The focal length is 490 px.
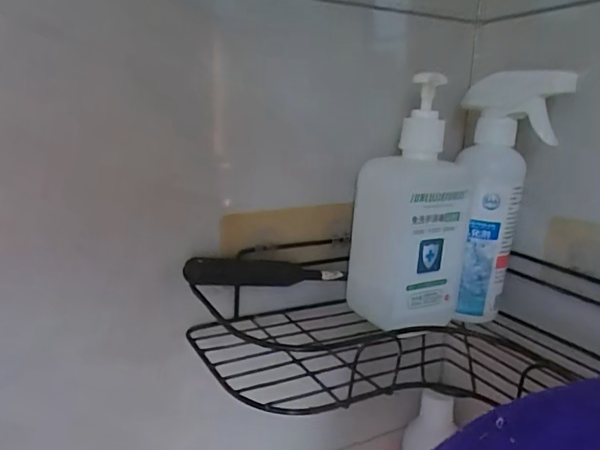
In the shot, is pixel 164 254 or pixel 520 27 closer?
pixel 164 254

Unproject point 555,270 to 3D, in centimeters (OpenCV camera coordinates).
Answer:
(21.0, 3.8, 41.1)

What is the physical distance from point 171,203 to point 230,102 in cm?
12.9

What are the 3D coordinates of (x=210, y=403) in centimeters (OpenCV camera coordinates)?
(-6.9, 13.8, 37.6)

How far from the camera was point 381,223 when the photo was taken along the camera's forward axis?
1.189ft

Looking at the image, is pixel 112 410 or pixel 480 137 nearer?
pixel 112 410

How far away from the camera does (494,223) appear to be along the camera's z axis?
0.39 meters

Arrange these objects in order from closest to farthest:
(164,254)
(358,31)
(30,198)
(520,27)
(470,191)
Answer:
(30,198) < (164,254) < (470,191) < (520,27) < (358,31)

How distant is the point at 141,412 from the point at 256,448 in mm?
108

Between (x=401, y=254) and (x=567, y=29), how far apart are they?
249mm

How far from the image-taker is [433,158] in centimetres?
37.0

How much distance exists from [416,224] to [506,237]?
3.60 inches

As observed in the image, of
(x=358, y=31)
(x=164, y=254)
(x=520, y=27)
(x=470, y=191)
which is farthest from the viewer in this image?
(x=358, y=31)

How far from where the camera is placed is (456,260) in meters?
0.40

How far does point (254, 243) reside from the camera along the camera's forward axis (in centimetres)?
38.4

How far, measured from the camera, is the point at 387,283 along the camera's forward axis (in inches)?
14.71

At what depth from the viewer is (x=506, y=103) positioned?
1.299 feet

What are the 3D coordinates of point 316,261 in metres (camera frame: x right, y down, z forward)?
(0.014, 0.031, 0.416)

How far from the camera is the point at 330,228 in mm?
413

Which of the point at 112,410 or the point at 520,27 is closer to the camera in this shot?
the point at 112,410

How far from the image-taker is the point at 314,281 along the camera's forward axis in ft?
1.31

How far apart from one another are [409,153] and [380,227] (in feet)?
0.20

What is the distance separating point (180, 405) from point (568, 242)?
33.1 centimetres
